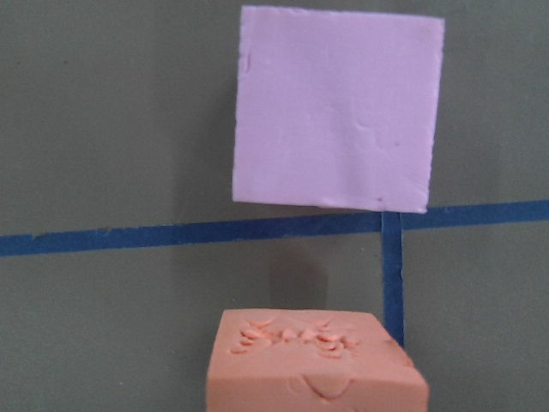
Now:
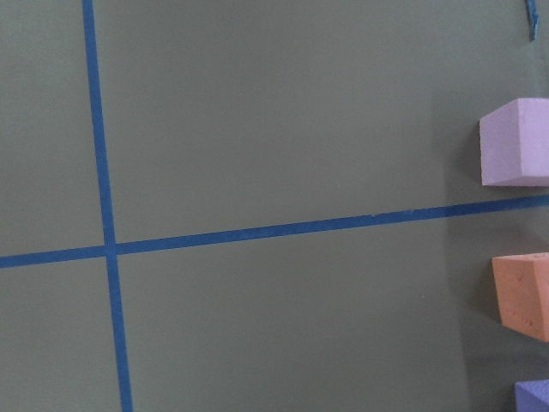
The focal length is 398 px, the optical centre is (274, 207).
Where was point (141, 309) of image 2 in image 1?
out of view
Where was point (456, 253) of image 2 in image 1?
[189, 310]
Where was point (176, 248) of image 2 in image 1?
out of view
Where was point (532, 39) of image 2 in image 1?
out of view
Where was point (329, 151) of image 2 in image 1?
out of view
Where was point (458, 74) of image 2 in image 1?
out of view
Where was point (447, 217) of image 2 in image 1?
[174, 245]
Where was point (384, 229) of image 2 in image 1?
[57, 262]
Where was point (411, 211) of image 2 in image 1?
[107, 231]
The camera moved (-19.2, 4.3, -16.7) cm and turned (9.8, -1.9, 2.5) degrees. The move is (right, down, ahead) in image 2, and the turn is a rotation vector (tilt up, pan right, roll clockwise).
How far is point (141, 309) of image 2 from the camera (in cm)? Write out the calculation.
In image 1: out of view, so can't triangulate
Depth by eye ≈ 35.1 cm
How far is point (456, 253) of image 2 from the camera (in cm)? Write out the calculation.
In image 1: (189, 310)
Lens distortion: small
Corrected for the turn = (189, 310) rotated by (-9.8, 1.9, -2.5) degrees = (204, 389)
Shift in x = 204 - 456 = -252 px
Pixels from centre = 204 - 274 = -70 px
Depth = (focal length · move right - pixels from centre · move ahead) / shift = (398 · (-19.2) - (-70) · (-16.7)) / (-252) = (-7641.6 - 1169) / (-252) = -8810.6 / (-252) = 35.0 cm
